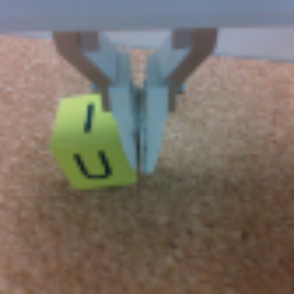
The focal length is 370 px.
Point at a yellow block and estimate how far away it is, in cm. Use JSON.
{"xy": [85, 141], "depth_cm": 16.3}
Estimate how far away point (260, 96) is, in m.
0.249
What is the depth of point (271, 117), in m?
0.236
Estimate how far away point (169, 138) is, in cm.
22.3
